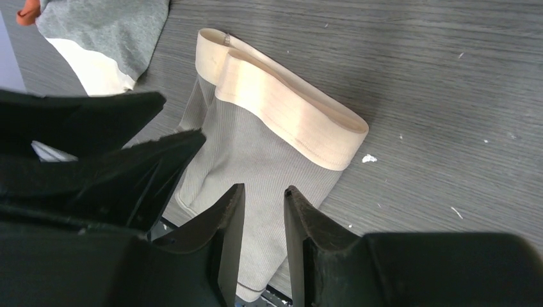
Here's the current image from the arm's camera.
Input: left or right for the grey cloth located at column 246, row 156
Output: Left.
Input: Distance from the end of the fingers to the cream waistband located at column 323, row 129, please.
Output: Around 2.6 inches.
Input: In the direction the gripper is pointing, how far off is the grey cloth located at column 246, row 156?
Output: Around 3.2 inches.
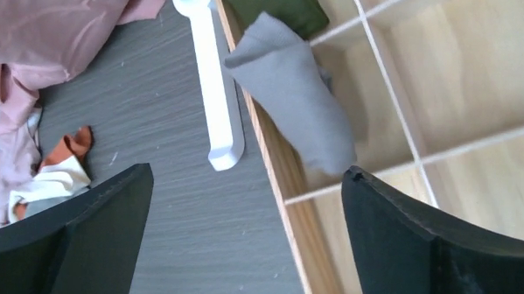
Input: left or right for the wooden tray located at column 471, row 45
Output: Right.
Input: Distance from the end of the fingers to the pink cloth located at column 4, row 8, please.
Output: Around 12.1 inches.
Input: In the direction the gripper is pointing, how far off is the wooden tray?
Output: Around 5.4 inches.
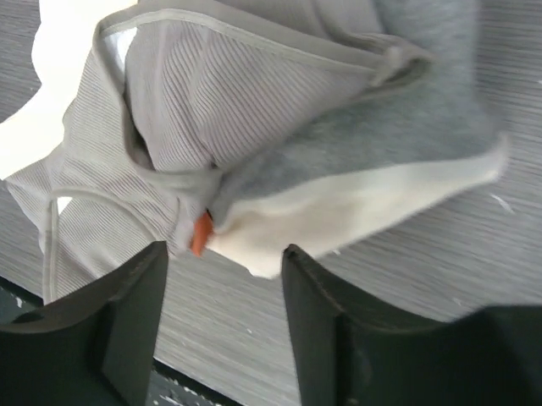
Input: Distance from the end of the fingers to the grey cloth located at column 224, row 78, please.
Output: Around 2.6 inches.
